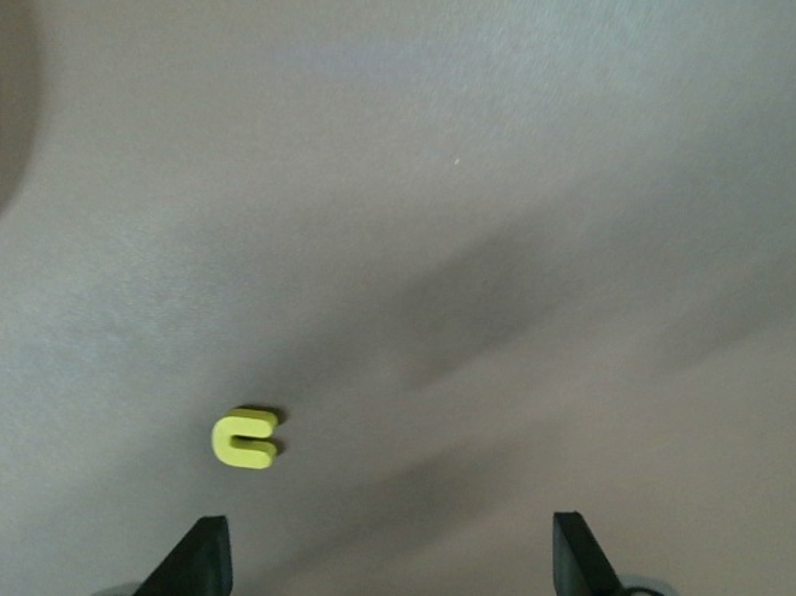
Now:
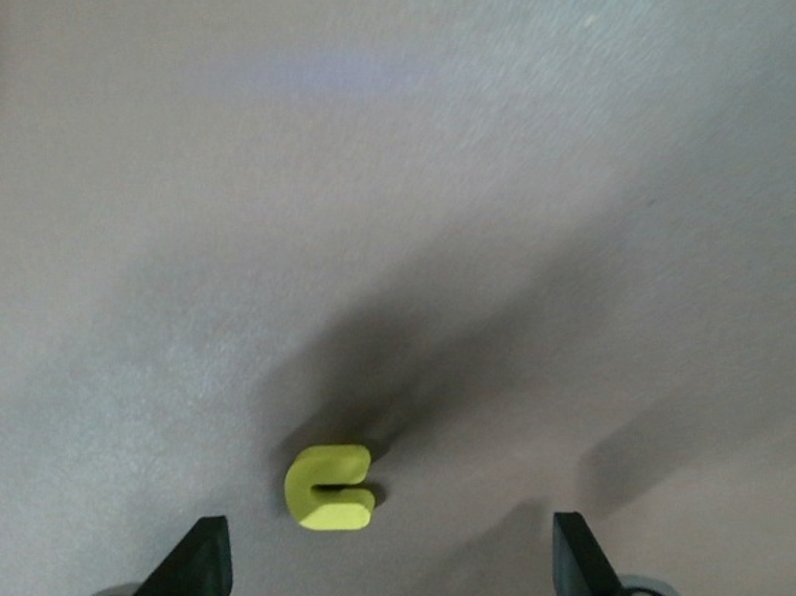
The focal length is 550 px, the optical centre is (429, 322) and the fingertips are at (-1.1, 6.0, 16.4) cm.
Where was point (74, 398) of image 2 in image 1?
[69, 349]
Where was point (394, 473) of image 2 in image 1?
[297, 431]
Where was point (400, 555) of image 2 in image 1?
[289, 490]
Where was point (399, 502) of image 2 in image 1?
[294, 453]
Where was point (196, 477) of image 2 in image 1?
[150, 418]
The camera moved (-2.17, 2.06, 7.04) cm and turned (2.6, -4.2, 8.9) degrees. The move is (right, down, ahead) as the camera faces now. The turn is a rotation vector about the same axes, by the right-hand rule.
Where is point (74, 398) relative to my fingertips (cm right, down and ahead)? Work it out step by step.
Match in image 1: (69, 349)
Lens distortion: small
Without the rotation = (69, 349) rotated by (-2.6, 4.2, -8.9) degrees = (132, 423)
Parallax in x = 132 - 74 = 58 px
Pixels from centre = 132 - 429 = -297 px
Depth = (focal length × move right - pixels from centre × move ahead) / parallax = (550 × (-2.17) - (-297) × 7.04) / 58 = (-1193.5 - (-2090.88)) / 58 = 897.38 / 58 = 15.5 cm
Right of the camera = (x - centre x) × depth / focal length = (74 - 429) × 15.5 / 550 = -10.0 cm
Down from the camera = (y - centre y) × depth / focal length = (398 - 322) × 15.5 / 550 = 2.1 cm
From the fingertips = (right, down, depth) - fingertips = (-10.0, 2.1, 15.5) - (-1.1, 6.0, 16.4) = (-8.9, -3.9, -0.9) cm
Is that point where the fingertips would close? no
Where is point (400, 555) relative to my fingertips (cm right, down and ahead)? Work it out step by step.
Match in image 1: (289, 490)
Lens distortion: small
Without the rotation = (289, 490) rotated by (-2.6, 4.2, -8.9) degrees = (359, 532)
Parallax in x = 359 - 400 = -41 px
Pixels from centre = 359 - 429 = -70 px
Depth = (focal length × move right - pixels from centre × move ahead) / parallax = (550 × (-2.17) - (-70) × 7.04) / (-41) = (-1193.5 - (-492.8)) / (-41) = -700.7 / (-41) = 17.1 cm
Right of the camera = (x - centre x) × depth / focal length = (400 - 429) × 17.1 / 550 = -0.9 cm
Down from the camera = (y - centre y) × depth / focal length = (555 - 322) × 17.1 / 550 = 7.2 cm
From the fingertips = (right, down, depth) - fingertips = (-0.9, 7.2, 17.1) - (-1.1, 6.0, 16.4) = (0.2, 1.2, 0.7) cm
Is that point where the fingertips would close? maybe
